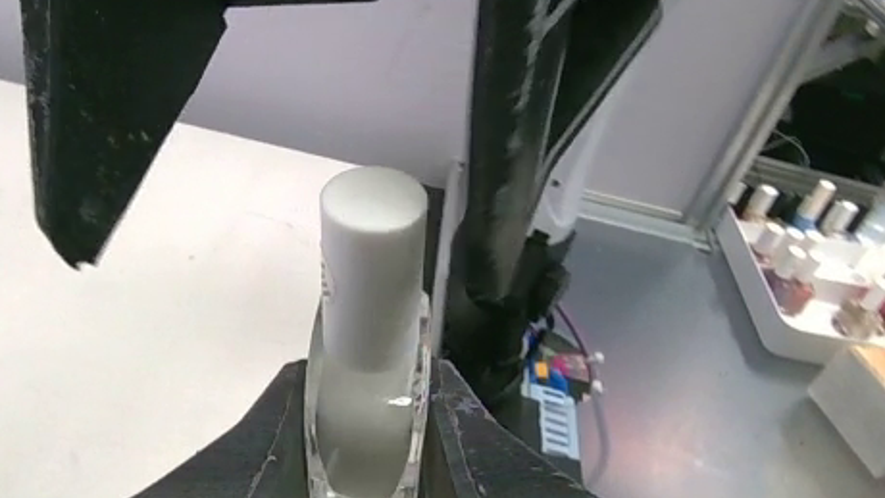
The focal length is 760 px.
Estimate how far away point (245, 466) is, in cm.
9.4
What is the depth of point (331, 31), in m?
0.809
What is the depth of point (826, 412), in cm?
66.6
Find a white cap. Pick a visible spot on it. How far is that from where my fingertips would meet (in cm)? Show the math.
Where the fingertips would meet: pixel (368, 377), depth ≈ 14.9 cm
White cap: pixel (376, 206), depth ≈ 11.1 cm
Ahead = object depth − fingertip depth = 11.1 − 14.9 = -3.8 cm
Right of the fingertips ≈ 0.1 cm
Down from the fingertips ≈ -2.9 cm
Distance = √(ahead² + right² + down²) = √((-3.8)² + 0.1² + (-2.9)²) = 4.8 cm
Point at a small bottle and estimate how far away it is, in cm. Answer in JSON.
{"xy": [820, 197], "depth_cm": 82.3}
